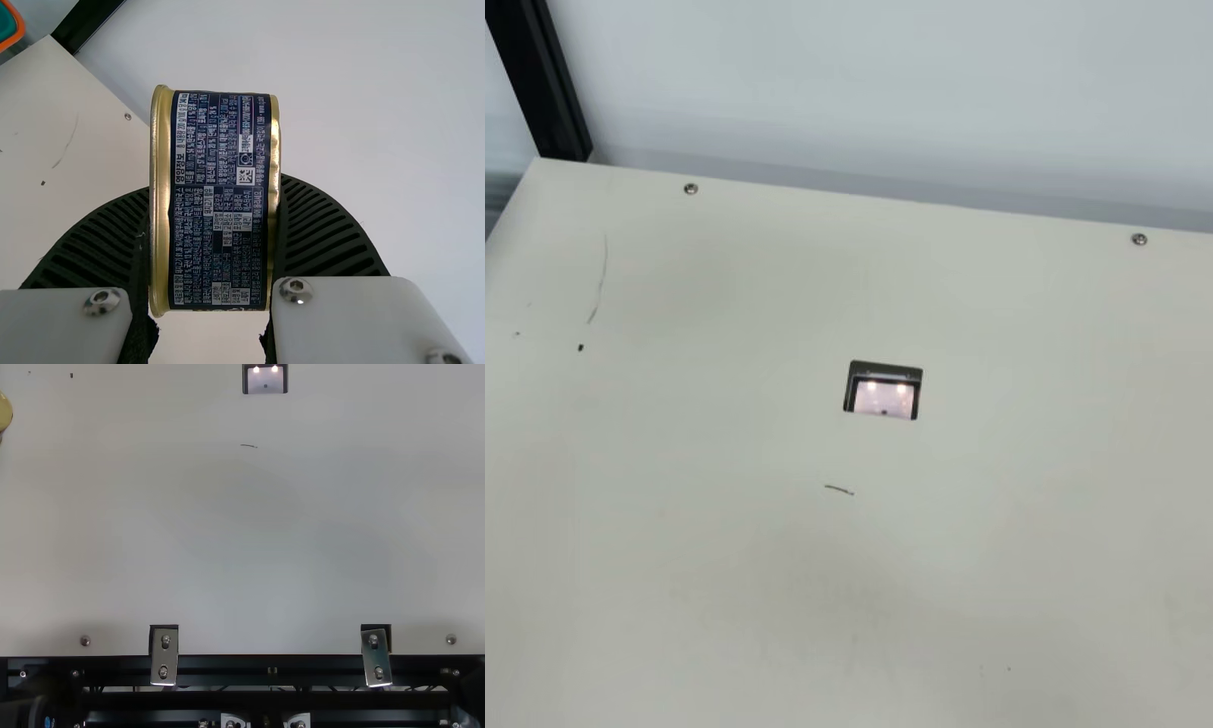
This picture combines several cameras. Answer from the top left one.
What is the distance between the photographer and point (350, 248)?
8.8 centimetres

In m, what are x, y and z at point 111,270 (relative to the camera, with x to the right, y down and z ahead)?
(-0.036, 0.025, 0.080)

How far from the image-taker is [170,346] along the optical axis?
459mm

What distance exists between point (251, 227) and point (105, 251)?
0.05 meters

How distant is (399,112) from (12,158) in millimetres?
622

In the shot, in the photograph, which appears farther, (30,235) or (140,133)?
(140,133)

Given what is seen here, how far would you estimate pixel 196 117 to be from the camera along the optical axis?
105 millimetres

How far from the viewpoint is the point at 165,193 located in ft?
0.34

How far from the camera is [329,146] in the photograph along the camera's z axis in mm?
630

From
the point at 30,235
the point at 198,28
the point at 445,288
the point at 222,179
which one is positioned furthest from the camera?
the point at 445,288

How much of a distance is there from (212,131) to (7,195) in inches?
14.41

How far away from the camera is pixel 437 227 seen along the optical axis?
70.8cm

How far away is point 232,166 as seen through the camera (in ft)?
0.35

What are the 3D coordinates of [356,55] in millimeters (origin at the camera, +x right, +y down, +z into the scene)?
(192, -204, 495)

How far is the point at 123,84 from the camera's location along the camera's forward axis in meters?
0.58

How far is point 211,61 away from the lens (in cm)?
52.8

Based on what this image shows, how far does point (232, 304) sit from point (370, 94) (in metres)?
0.53

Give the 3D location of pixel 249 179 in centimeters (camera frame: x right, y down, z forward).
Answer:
(0.2, 0.1, 10.6)

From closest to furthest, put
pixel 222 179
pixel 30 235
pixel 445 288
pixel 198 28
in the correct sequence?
pixel 222 179 → pixel 30 235 → pixel 198 28 → pixel 445 288

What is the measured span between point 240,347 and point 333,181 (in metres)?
0.41

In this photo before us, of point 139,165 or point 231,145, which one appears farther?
point 139,165

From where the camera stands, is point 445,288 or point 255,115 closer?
point 255,115

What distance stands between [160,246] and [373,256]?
6.9cm
